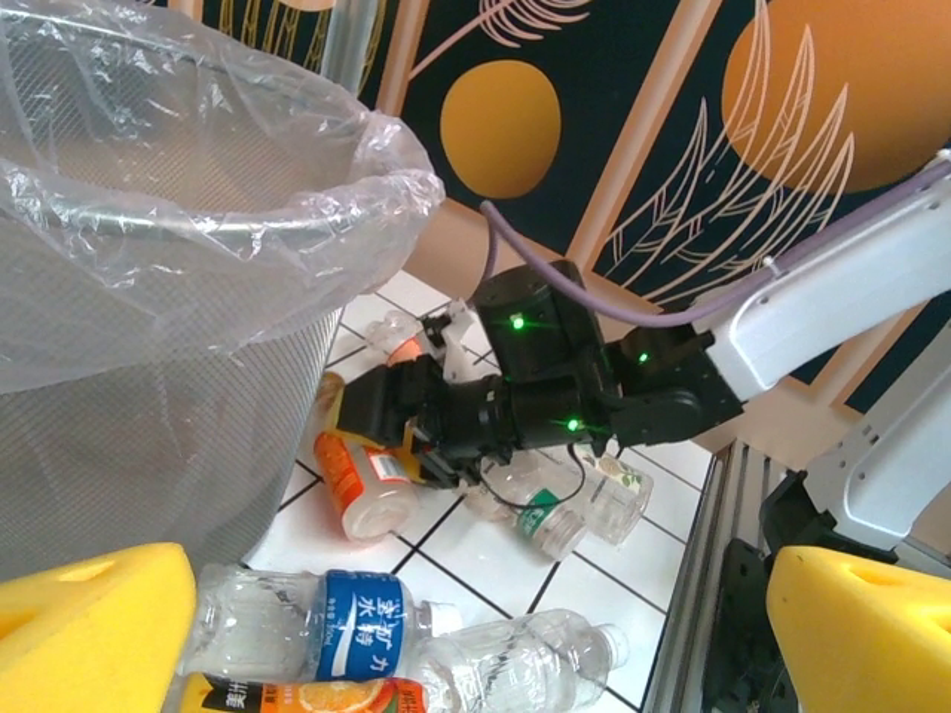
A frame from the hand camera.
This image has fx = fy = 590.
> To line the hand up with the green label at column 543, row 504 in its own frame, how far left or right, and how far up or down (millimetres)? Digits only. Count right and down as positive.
[+55, +252]
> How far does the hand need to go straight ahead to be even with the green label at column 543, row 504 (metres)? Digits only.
0.315
